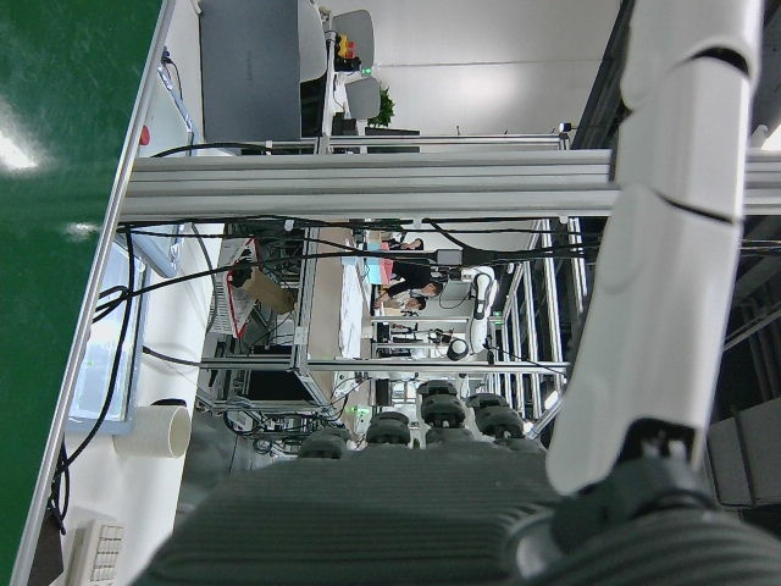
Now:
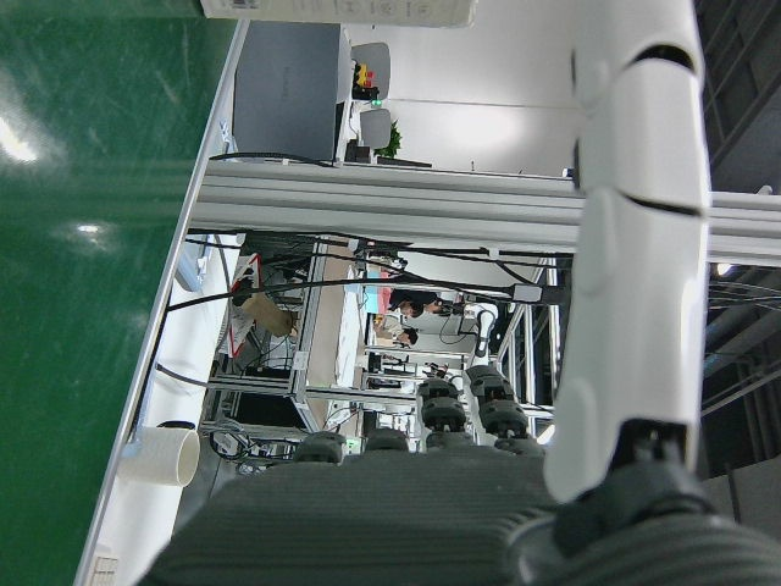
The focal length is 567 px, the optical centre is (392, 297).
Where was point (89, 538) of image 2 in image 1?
[37, 491]
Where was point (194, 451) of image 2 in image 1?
[185, 425]
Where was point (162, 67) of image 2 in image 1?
[66, 90]
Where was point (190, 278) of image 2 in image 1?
[164, 266]
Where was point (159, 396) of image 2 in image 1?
[149, 377]
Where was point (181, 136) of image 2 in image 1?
[95, 146]
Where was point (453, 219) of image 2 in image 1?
[375, 195]
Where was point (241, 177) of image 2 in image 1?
[181, 171]
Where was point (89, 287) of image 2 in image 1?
[9, 286]
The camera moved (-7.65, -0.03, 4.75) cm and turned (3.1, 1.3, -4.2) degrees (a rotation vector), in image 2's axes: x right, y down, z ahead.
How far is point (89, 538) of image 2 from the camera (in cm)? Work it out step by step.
In image 1: (37, 491)
Lens distortion: small
With the camera's turn undone = (37, 491) rotated by (-3.1, -1.3, 4.2) degrees = (-3, 501)
Shift in x = -3 - 89 = -92 px
Pixels from centre = -3 - 392 = -395 px
Depth = (focal length * move right - pixels from centre * move ahead) / shift = (567 * (-7.65) - (-395) * 4.75) / (-92) = (-4337.55 - (-1876.25)) / (-92) = -2461.3 / (-92) = 26.8 cm
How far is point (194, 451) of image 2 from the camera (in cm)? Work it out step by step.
In image 1: (185, 425)
Lens distortion: small
With the camera's turn undone = (185, 425) rotated by (-3.1, -1.3, 4.2) degrees = (157, 443)
Shift in x = 157 - 194 = -37 px
Pixels from centre = 157 - 392 = -235 px
Depth = (focal length * move right - pixels from centre * move ahead) / shift = (567 * (-7.65) - (-235) * 4.75) / (-37) = (-4337.55 - (-1116.25)) / (-37) = -3221.3 / (-37) = 87.1 cm
